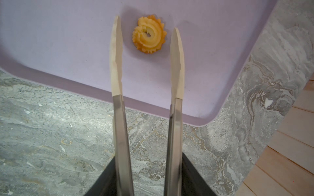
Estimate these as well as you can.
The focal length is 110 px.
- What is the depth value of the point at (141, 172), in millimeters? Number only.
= 214
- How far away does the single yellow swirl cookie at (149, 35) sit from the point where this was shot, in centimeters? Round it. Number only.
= 14
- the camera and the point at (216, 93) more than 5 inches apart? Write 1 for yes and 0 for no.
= 1
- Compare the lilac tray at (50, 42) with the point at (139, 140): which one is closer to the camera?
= lilac tray at (50, 42)
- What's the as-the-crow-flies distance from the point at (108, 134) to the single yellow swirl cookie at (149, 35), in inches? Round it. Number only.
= 6
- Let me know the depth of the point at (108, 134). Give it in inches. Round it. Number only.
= 7
